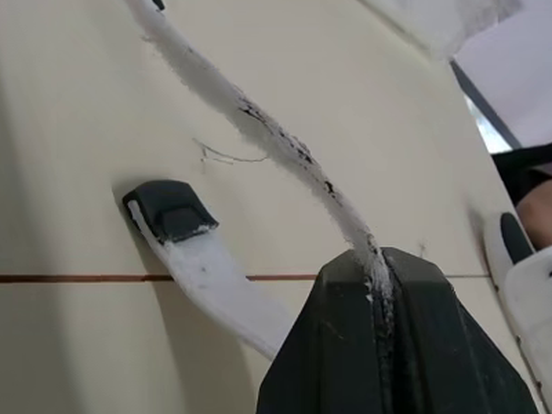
From the camera, how far is the spot at 185,178? Use mm. Tell me briefly.
The spot at 185,178 appears at a camera distance of 160mm.
From the camera, how far is the spot at 25,215? Use mm. Tell me briefly.
The spot at 25,215 appears at a camera distance of 116mm.
From the camera, how far is the spot at 80,240? Use mm. Tell me briefly.
The spot at 80,240 appears at a camera distance of 124mm.
From the camera, how far is the spot at 140,175? Use mm. Tell me briefly.
The spot at 140,175 appears at a camera distance of 147mm.
From the camera, how far is the spot at 170,406? Use mm. Tell me briefly.
The spot at 170,406 appears at a camera distance of 121mm.
From the camera, how far is the spot at 414,373? Use mm. Tell me briefly.
The spot at 414,373 appears at a camera distance of 63mm.
